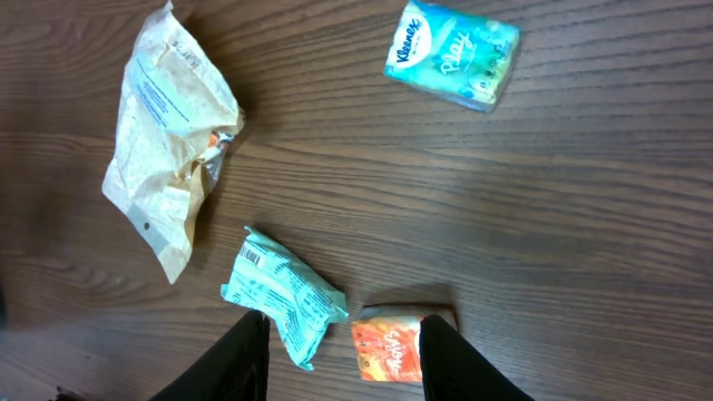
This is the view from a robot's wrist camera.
Operator: Tell me if pixel (207, 346) is beyond 70 centimetres from the camera. True or false?
Robot: false
Operator: Depth estimate for pixel (263, 131), please.
Robot: 31.6 centimetres
Operator: Distance of pixel (594, 181) from the lens?
Robot: 22.8 centimetres
